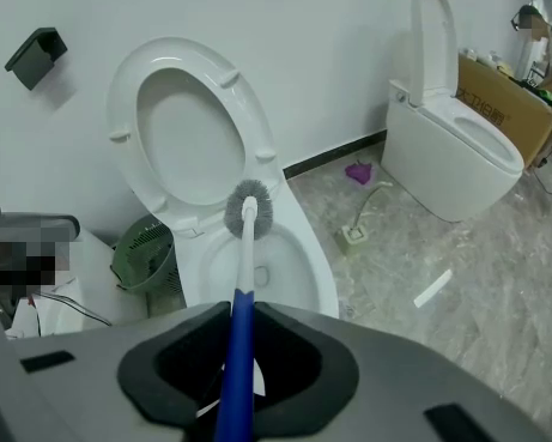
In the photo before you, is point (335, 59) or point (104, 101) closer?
point (104, 101)

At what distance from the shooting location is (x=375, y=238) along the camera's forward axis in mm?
837

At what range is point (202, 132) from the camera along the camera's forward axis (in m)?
0.379

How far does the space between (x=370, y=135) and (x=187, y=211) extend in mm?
1222

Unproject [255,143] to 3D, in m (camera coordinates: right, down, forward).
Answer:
(-0.044, -0.180, 0.397)

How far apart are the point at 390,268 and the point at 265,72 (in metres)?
0.976

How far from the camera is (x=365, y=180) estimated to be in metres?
1.017

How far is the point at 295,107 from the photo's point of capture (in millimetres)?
765

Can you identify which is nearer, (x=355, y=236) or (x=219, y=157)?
(x=219, y=157)

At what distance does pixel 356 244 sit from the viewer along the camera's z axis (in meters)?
0.737

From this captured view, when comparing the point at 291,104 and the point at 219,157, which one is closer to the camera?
the point at 219,157

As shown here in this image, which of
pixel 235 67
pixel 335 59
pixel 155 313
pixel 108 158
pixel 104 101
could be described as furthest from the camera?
pixel 155 313

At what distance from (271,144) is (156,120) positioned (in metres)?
0.273

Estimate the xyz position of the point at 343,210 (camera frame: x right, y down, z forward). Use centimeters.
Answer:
(35.4, -5.6, 94.6)

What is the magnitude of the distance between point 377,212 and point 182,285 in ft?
3.093

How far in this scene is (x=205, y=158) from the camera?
1.361 feet

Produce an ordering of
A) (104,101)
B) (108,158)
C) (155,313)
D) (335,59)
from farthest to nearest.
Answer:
(155,313) > (335,59) > (108,158) > (104,101)

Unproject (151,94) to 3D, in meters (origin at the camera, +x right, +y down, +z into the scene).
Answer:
(-0.249, -0.268, 0.272)

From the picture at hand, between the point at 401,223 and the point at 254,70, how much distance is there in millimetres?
969

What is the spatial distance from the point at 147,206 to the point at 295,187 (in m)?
0.830

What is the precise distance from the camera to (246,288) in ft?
0.398

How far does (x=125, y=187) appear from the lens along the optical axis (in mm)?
663

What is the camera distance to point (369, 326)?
0.642 meters
